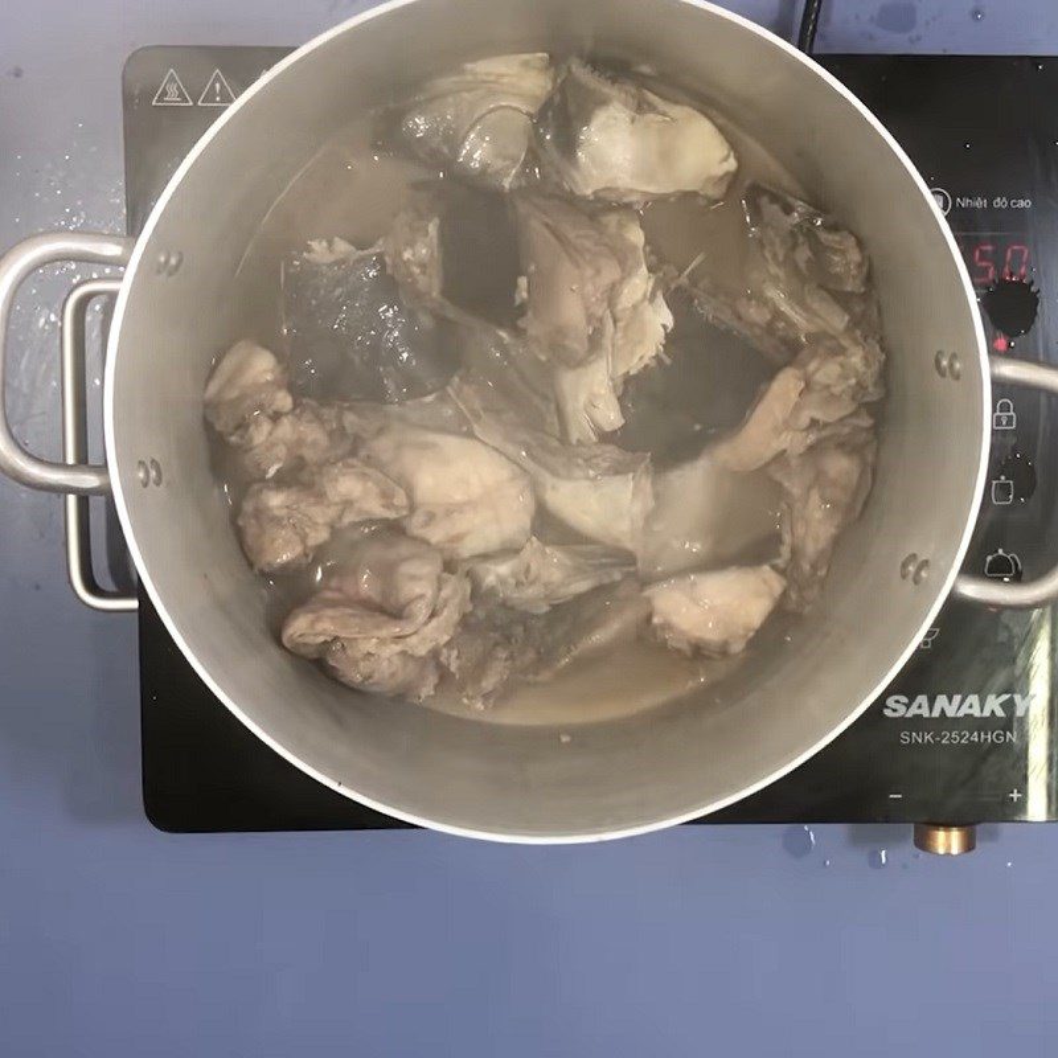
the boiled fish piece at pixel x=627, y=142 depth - 23.6 inches.
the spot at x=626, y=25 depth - 22.4 inches.
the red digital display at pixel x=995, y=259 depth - 24.1 inches.
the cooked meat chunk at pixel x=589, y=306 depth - 23.8 inches.
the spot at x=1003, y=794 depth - 24.9 inches.
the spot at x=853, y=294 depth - 24.0 inches.
